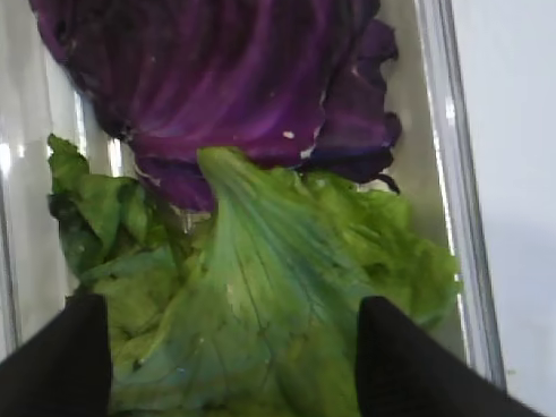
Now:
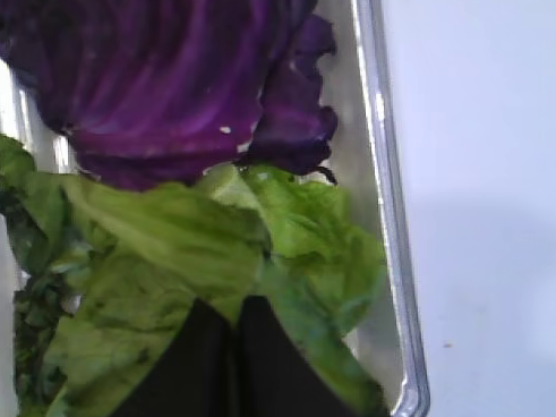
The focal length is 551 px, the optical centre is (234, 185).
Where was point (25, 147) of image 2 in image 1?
[79, 151]
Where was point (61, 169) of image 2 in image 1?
[116, 173]
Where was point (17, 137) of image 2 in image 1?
[72, 140]
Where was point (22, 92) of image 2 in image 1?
[77, 96]
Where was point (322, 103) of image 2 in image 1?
[386, 109]
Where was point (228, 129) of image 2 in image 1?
[291, 134]
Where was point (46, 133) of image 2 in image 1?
[101, 137]
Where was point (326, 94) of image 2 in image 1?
[390, 100]
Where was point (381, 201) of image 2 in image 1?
[447, 212]
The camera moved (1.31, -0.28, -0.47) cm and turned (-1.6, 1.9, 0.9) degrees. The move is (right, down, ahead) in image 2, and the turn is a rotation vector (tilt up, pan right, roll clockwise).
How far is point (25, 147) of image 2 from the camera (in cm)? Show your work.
Match in image 1: (79, 151)
Lens distortion: small
With the camera's turn undone = (79, 151) rotated by (1.6, -1.9, -0.9) degrees = (58, 138)
Shift in x = 58 - 25 = 33 px
Pixels from centre = 58 - 234 = -176 px
Depth = (focal length * move right - pixels from centre * move ahead) / shift = (551 * 1.31 - (-176) * (-0.47)) / 33 = (721.81 - 82.72) / 33 = 639.09 / 33 = 19.4 cm
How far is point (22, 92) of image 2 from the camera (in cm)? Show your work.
Match in image 1: (77, 96)
Lens distortion: small
With the camera's turn undone = (77, 96) rotated by (1.6, -1.9, -0.9) degrees = (55, 82)
Shift in x = 55 - 22 = 33 px
Pixels from centre = 55 - 234 = -179 px
Depth = (focal length * move right - pixels from centre * move ahead) / shift = (551 * 1.31 - (-179) * (-0.47)) / 33 = (721.81 - 84.13) / 33 = 637.68 / 33 = 19.3 cm
